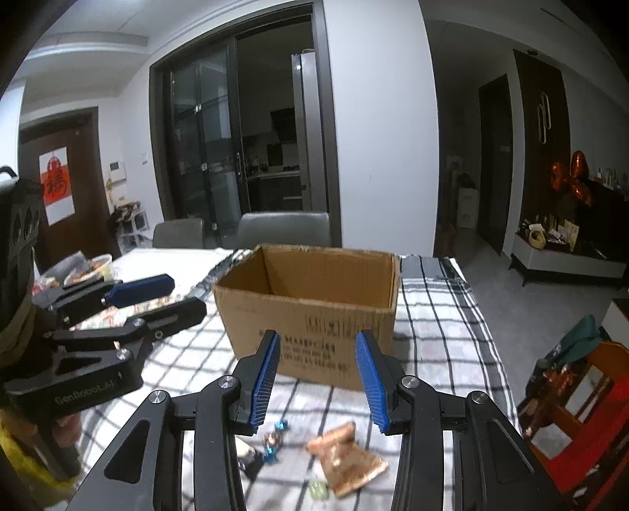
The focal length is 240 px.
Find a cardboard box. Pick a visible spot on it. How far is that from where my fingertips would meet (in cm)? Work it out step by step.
Where the fingertips would meet: at (320, 337), depth ≈ 12.9 cm
Cardboard box: at (313, 329), depth ≈ 27.2 cm
Ahead = object depth - fingertip depth = 27.2 - 12.9 = 14.3 cm
Right of the fingertips ≈ -0.6 cm
Down from the fingertips ≈ 3.0 cm
Total distance = √(ahead² + right² + down²) = √(14.3² + (-0.6)² + 3.0²) = 14.6 cm
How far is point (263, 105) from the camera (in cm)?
308.8
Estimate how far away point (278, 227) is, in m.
0.841
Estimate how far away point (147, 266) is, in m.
0.804
